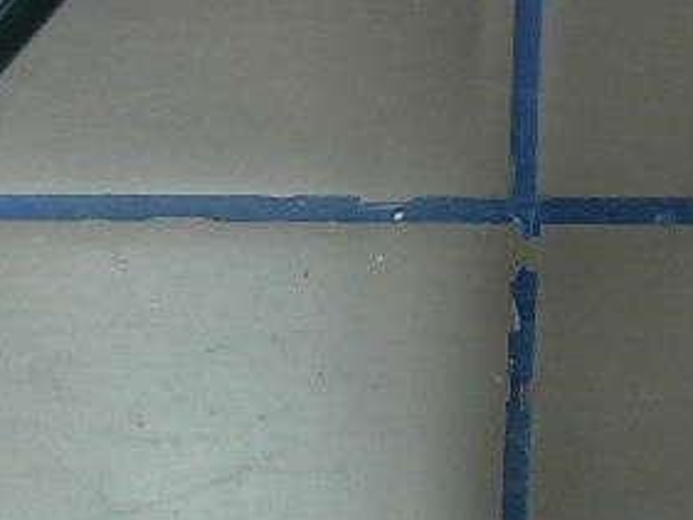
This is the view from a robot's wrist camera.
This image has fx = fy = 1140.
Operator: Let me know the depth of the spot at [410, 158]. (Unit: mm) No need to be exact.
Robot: Approximately 444 millimeters.
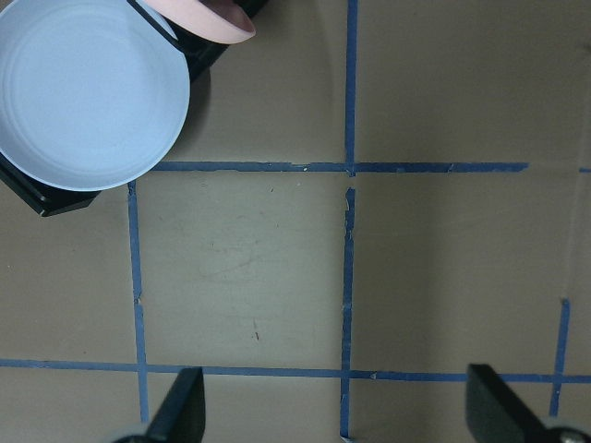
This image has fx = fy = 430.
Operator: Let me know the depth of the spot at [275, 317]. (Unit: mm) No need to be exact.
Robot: Approximately 491 millimeters.
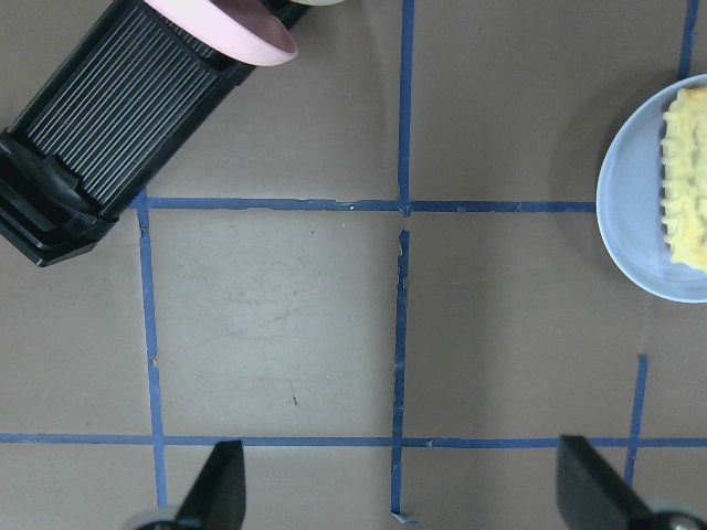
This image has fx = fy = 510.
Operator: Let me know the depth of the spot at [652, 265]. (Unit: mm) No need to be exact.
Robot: Approximately 474 millimeters.
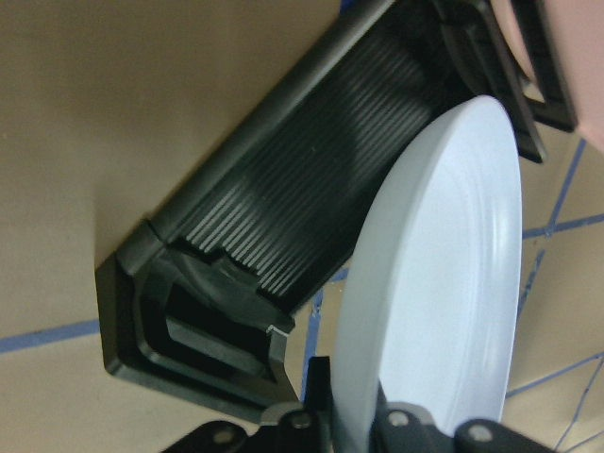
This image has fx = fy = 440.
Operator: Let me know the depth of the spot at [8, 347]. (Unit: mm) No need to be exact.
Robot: Approximately 229 millimeters.
